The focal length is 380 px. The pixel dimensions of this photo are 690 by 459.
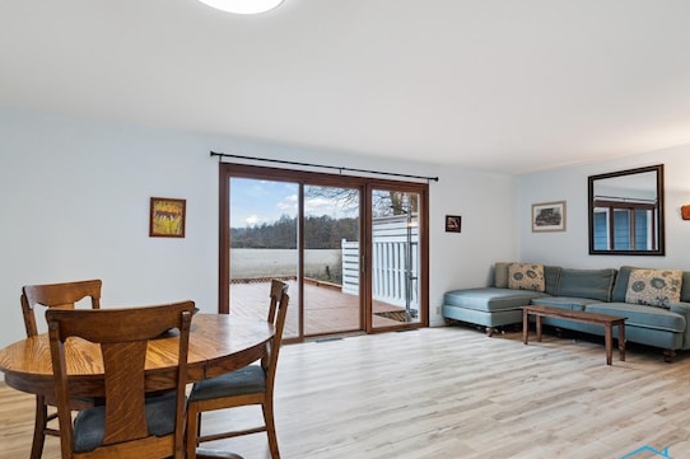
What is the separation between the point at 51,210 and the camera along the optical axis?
11.5 ft

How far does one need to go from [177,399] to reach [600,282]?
5282mm

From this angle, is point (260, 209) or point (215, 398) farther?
point (260, 209)

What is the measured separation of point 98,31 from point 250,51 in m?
0.82

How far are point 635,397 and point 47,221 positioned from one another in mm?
5167

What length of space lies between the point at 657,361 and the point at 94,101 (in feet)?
19.1

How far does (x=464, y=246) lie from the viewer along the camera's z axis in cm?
593

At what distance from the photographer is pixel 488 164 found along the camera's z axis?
221 inches

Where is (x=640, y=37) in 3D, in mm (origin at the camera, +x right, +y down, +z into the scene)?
(1712, -1111, 2214)

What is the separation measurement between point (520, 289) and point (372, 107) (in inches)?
155

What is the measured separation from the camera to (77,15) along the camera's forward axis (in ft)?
6.68

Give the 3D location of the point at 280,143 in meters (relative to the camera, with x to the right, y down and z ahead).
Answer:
(-0.75, -1.00, 4.47)

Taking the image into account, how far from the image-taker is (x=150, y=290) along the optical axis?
3.86 m

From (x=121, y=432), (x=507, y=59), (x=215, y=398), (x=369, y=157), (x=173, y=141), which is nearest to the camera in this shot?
(x=121, y=432)

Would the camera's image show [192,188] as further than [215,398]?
Yes

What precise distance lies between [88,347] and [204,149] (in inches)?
112

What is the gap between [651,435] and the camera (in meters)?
2.32

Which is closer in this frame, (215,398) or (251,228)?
(215,398)

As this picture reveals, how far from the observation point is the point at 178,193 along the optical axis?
4.05 metres

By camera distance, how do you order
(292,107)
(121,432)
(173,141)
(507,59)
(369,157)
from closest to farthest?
(121,432) < (507,59) < (292,107) < (173,141) < (369,157)

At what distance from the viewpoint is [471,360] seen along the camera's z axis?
3.90 metres

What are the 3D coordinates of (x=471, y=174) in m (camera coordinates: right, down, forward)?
(2.01, -0.86, 6.06)

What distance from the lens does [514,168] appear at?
588 centimetres
